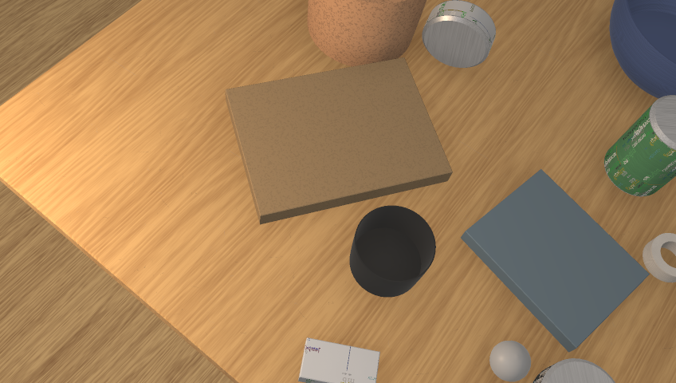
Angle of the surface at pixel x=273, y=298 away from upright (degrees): 90
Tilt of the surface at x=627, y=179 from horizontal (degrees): 90
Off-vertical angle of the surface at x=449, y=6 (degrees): 56
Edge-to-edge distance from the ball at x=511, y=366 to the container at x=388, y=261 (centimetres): 9.9
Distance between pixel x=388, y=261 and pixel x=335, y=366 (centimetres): 13.1
